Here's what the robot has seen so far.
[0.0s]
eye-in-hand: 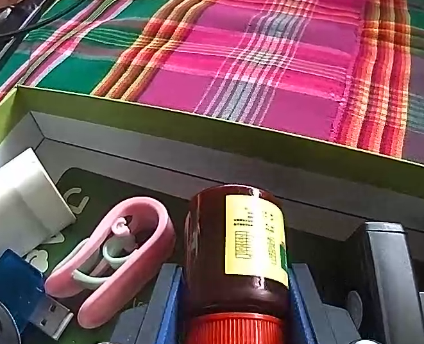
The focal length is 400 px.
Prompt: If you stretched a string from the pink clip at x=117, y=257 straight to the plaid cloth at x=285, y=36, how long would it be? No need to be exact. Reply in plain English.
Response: Between the pink clip at x=117, y=257 and the plaid cloth at x=285, y=36, the distance is 16 cm.

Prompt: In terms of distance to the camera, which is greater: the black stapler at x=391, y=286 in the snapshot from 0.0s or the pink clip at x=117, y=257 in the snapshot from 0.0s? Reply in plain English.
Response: Looking at the black stapler at x=391, y=286 in the snapshot from 0.0s and the pink clip at x=117, y=257 in the snapshot from 0.0s, the one further back is the pink clip.

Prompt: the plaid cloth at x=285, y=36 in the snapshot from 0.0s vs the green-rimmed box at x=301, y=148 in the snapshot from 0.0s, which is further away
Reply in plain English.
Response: Of the two, the plaid cloth at x=285, y=36 in the snapshot from 0.0s and the green-rimmed box at x=301, y=148 in the snapshot from 0.0s, the farther is the plaid cloth.

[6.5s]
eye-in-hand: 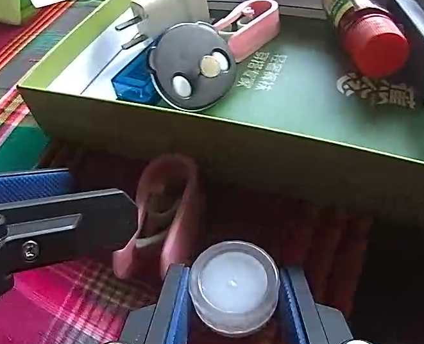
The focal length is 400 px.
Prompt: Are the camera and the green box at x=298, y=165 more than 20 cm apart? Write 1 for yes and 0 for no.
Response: 0

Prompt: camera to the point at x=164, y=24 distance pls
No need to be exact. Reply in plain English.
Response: Along the camera's viewing axis, the point at x=164, y=24 is 21 cm out.

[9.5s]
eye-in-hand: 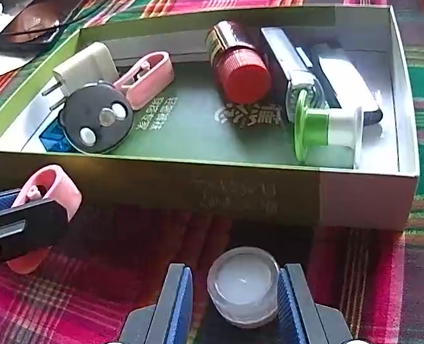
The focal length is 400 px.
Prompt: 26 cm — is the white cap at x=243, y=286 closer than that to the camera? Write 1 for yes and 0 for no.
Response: 1

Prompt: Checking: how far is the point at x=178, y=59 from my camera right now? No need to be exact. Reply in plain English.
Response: Relative to the camera, the point at x=178, y=59 sits at a depth of 28 cm.

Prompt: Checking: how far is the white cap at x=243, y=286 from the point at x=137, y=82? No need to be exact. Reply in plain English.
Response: The straight-line distance between the white cap at x=243, y=286 and the point at x=137, y=82 is 16 cm.

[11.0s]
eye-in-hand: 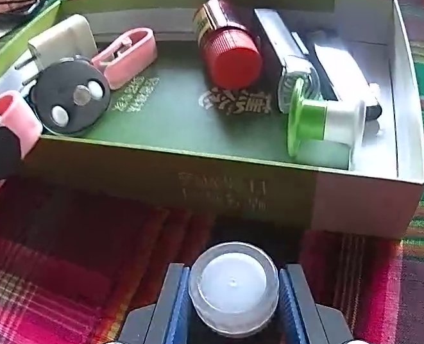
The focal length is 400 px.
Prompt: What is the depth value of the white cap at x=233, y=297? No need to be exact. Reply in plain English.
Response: Along the camera's viewing axis, the white cap at x=233, y=297 is 11 cm out.

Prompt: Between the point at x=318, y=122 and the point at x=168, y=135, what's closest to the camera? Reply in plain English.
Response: Between the point at x=318, y=122 and the point at x=168, y=135, the one more in the foreground is the point at x=318, y=122.

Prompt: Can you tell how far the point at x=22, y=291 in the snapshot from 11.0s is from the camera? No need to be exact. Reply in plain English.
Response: The distance between the lens and the point at x=22, y=291 in the snapshot from 11.0s is 15 cm.

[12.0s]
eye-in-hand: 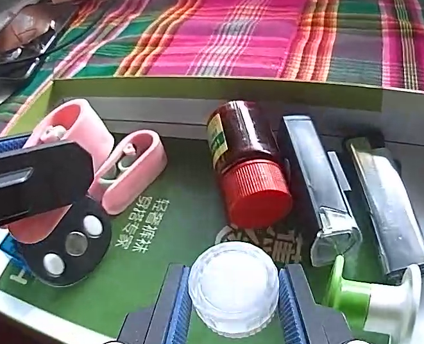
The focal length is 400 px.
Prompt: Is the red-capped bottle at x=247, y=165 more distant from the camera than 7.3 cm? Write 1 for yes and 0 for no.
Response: 1

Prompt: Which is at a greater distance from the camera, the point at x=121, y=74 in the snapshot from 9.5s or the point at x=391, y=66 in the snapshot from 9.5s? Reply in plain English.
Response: Comparing the point at x=391, y=66 in the snapshot from 9.5s and the point at x=121, y=74 in the snapshot from 9.5s, the more distant object is the point at x=121, y=74 in the snapshot from 9.5s.

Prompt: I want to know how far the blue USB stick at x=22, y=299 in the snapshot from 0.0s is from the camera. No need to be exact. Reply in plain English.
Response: From the lens, the blue USB stick at x=22, y=299 in the snapshot from 0.0s is about 12 cm away.

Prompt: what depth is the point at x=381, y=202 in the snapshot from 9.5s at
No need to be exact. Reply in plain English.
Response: The z-distance from the camera to the point at x=381, y=202 in the snapshot from 9.5s is 14 cm.

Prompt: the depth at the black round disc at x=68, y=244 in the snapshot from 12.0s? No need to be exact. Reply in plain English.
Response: From the lens, the black round disc at x=68, y=244 in the snapshot from 12.0s is about 16 cm away.

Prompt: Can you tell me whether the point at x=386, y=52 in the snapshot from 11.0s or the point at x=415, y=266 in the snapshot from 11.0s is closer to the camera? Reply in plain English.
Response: In the depth comparison of the point at x=386, y=52 in the snapshot from 11.0s and the point at x=415, y=266 in the snapshot from 11.0s, the closer one is the point at x=415, y=266 in the snapshot from 11.0s.

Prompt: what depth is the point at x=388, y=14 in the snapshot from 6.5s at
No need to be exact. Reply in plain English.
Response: The camera's distance to the point at x=388, y=14 in the snapshot from 6.5s comes out to 17 cm.

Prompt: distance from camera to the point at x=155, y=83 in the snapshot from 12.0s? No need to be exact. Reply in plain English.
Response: The estimated depth of the point at x=155, y=83 in the snapshot from 12.0s from the camera is 22 cm.

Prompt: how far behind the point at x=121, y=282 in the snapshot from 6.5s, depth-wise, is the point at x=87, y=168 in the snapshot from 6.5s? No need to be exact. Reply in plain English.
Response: The range offset of the point at x=87, y=168 in the snapshot from 6.5s beyond the point at x=121, y=282 in the snapshot from 6.5s is 4 cm.

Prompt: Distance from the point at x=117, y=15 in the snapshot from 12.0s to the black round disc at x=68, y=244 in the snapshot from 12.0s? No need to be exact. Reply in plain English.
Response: As the crow flies, the black round disc at x=68, y=244 in the snapshot from 12.0s to the point at x=117, y=15 in the snapshot from 12.0s is 30 cm.

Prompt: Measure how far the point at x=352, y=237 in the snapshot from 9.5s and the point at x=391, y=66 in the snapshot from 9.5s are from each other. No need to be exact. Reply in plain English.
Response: The point at x=352, y=237 in the snapshot from 9.5s and the point at x=391, y=66 in the snapshot from 9.5s sit about 13 cm from each other.

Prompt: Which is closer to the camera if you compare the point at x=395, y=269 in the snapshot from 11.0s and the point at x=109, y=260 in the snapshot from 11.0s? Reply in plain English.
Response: Looking at the point at x=395, y=269 in the snapshot from 11.0s and the point at x=109, y=260 in the snapshot from 11.0s, what sits nearer the lens is the point at x=395, y=269 in the snapshot from 11.0s.

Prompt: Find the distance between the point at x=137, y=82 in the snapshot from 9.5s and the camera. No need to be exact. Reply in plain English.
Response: From where the picture was taken, the point at x=137, y=82 in the snapshot from 9.5s is about 24 cm away.

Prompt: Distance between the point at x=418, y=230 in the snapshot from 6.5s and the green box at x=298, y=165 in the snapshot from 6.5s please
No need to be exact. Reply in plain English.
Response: Going straight from the point at x=418, y=230 in the snapshot from 6.5s to the green box at x=298, y=165 in the snapshot from 6.5s covers 5 cm.

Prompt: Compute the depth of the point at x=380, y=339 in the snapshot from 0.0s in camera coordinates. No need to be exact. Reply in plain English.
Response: The z-distance from the camera to the point at x=380, y=339 in the snapshot from 0.0s is 9 cm.

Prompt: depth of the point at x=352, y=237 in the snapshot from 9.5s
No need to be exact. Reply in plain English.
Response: The scene depth at the point at x=352, y=237 in the snapshot from 9.5s is 16 cm.

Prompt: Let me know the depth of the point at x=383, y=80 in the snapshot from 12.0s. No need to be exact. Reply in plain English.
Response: Looking through the camera, the point at x=383, y=80 in the snapshot from 12.0s is about 23 cm away.

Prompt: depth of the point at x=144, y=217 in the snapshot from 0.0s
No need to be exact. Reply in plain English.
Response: The range from the camera to the point at x=144, y=217 in the snapshot from 0.0s is 13 cm.

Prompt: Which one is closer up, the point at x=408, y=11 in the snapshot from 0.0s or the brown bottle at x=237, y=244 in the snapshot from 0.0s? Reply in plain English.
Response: Comparing the point at x=408, y=11 in the snapshot from 0.0s and the brown bottle at x=237, y=244 in the snapshot from 0.0s, the smaller distance from the camera belongs to the brown bottle at x=237, y=244 in the snapshot from 0.0s.

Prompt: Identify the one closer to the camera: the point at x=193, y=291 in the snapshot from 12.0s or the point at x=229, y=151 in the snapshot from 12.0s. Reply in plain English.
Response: Of the point at x=193, y=291 in the snapshot from 12.0s and the point at x=229, y=151 in the snapshot from 12.0s, the camera is closer to the point at x=193, y=291 in the snapshot from 12.0s.

